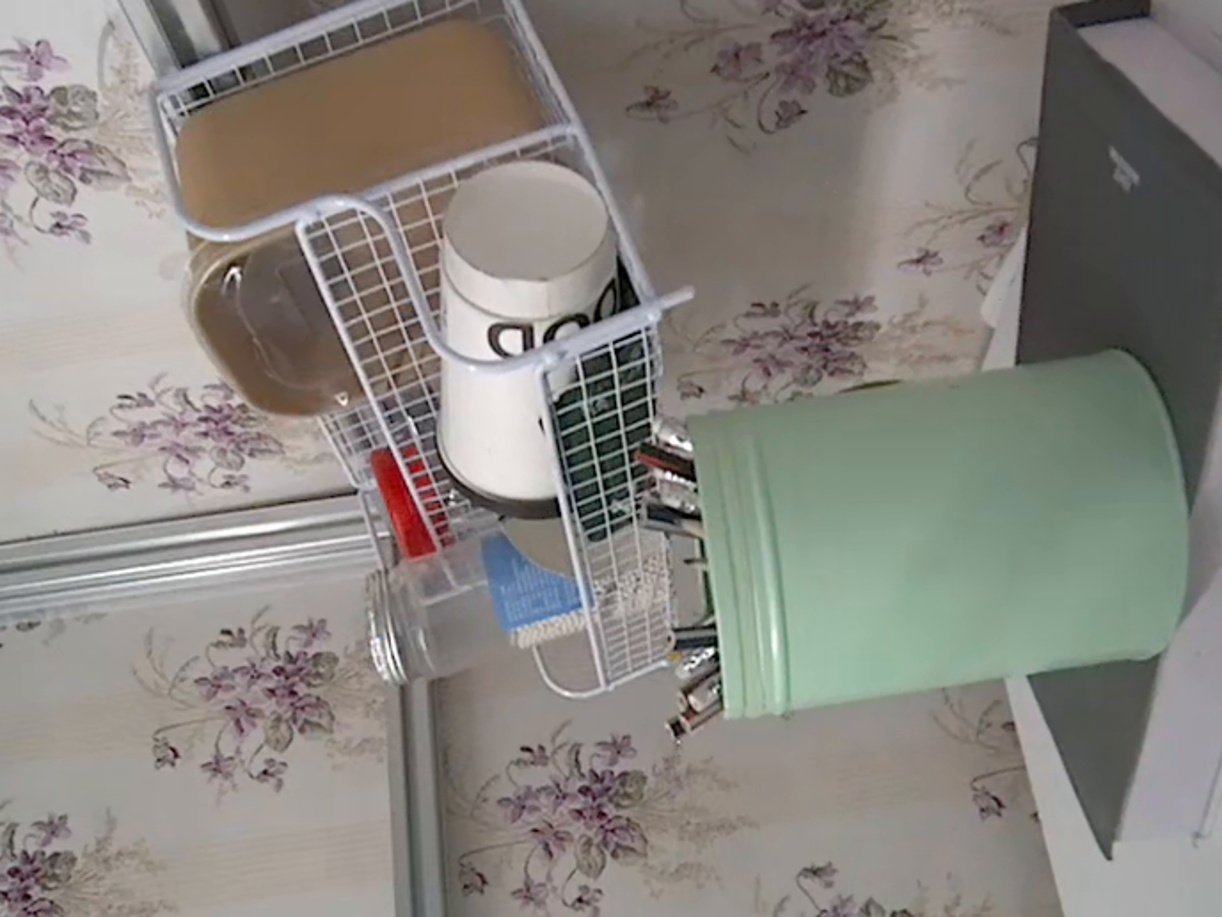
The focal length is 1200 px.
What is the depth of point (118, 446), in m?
0.770
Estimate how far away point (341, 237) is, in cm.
45.3
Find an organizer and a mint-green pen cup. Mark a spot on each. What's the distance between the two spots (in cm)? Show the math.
Organizer: at (379, 228), depth ≈ 45.3 cm
Mint-green pen cup: at (947, 532), depth ≈ 39.3 cm
Offset across the image ≈ 22.8 cm
Depth offset = 45.3 - 39.3 = 6.0 cm
Straight-line distance = √(offset across the image² + depth offset²) = √(22.8² + 6.0²) = 23.6 cm
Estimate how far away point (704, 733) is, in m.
0.818
